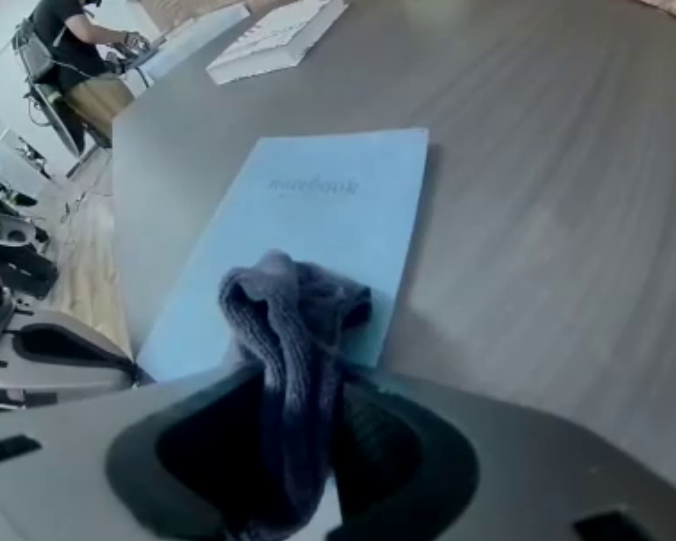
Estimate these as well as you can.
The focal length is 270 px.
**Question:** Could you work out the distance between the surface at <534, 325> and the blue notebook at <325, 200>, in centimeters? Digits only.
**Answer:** 13.5

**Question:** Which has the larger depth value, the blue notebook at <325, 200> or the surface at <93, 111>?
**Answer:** surface at <93, 111>

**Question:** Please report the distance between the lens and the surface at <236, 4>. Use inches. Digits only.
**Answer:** 35.5

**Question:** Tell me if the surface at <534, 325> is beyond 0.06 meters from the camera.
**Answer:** yes

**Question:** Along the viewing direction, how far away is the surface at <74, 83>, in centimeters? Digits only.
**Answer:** 72.8

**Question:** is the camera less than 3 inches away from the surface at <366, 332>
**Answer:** no

